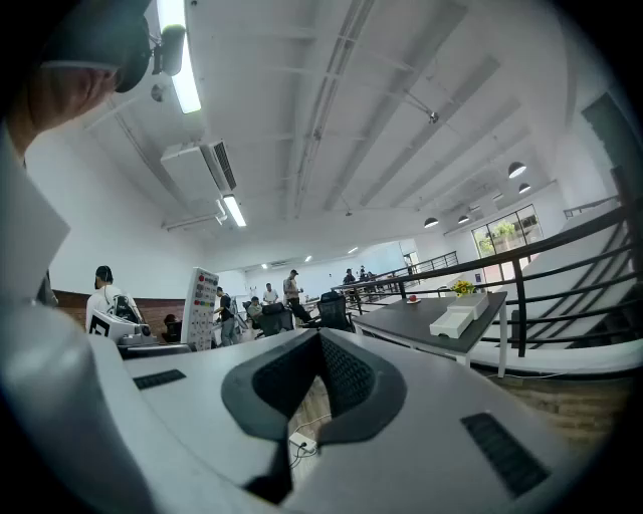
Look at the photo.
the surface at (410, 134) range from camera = 2.62 m
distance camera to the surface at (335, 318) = 2.49 m
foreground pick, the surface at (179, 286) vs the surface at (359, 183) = The surface at (179, 286)
